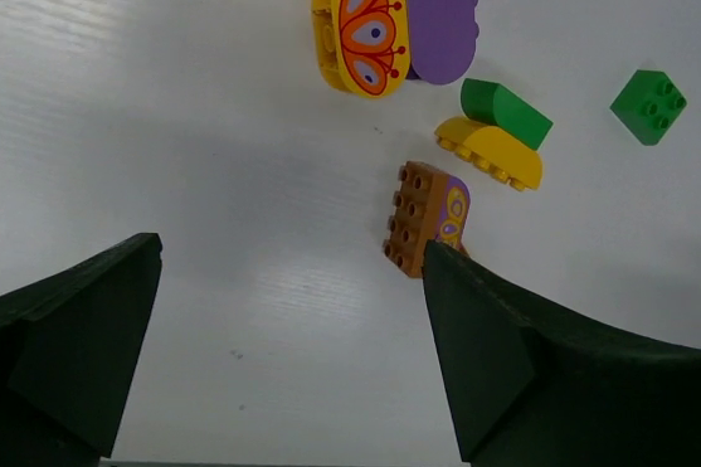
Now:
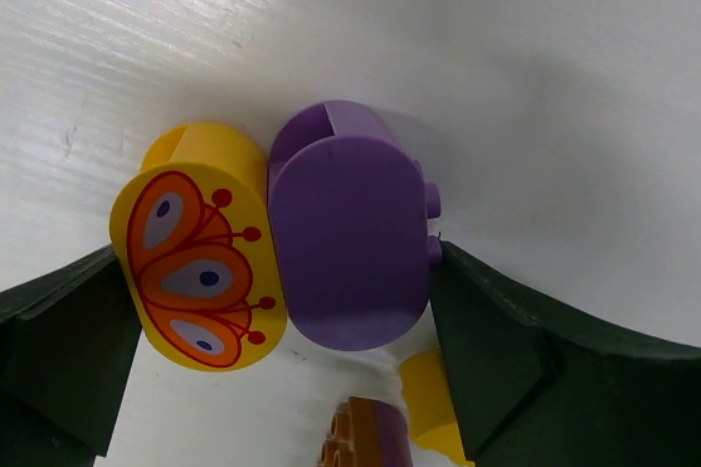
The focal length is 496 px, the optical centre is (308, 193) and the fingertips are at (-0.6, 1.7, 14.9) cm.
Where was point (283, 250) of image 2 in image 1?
[411, 17]
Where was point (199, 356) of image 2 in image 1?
[365, 86]
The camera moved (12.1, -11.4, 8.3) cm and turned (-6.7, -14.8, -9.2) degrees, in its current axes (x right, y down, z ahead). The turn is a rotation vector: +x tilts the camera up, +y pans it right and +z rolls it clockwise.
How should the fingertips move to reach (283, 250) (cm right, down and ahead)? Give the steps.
In image 1: (411, 17)
Lens distortion: small
Corrected for the turn = (411, 17) rotated by (6.7, 14.8, 9.2) degrees = (603, -41)
Disparity in x = 603 - 283 = 320 px
Pixels from centre = 603 - 308 = 295 px
Depth = (focal length · move right - pixels from centre · move ahead) / disparity = (496 · 12.1 - 295 · 8.3) / 320 = (6001.6 - 2448.5) / 320 = 3553.1 / 320 = 11.1 cm
Right of the camera = (x - centre x) · depth / focal length = (283 - 308) · 11.1 / 496 = -0.6 cm
Down from the camera = (y - centre y) · depth / focal length = (250 - 193) · 11.1 / 496 = 1.3 cm
Offset = (right, down, depth) - fingertips = (-0.6, 1.3, 11.1) - (-0.6, 1.7, 14.9) = (0.0, -0.4, -3.8) cm
Would the fingertips close on that exact spot? no
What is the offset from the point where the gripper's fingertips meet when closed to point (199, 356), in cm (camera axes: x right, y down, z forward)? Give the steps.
In image 1: (365, 86)
Lens distortion: small
Corrected for the turn = (365, 86) rotated by (6.7, 14.8, 9.2) degrees = (530, 36)
Disparity in x = 530 - 199 = 331 px
Pixels from centre = 530 - 308 = 222 px
Depth = (focal length · move right - pixels from centre · move ahead) / disparity = (496 · 12.1 - 222 · 8.3) / 331 = (6001.6 - 1842.6) / 331 = 4159 / 331 = 12.6 cm
Right of the camera = (x - centre x) · depth / focal length = (199 - 308) · 12.6 / 496 = -2.8 cm
Down from the camera = (y - centre y) · depth / focal length = (356 - 193) · 12.6 / 496 = 4.1 cm
Offset = (right, down, depth) - fingertips = (-2.8, 4.1, 12.6) - (-0.6, 1.7, 14.9) = (-2.2, 2.4, -2.3) cm
Would the fingertips close on that exact spot? maybe
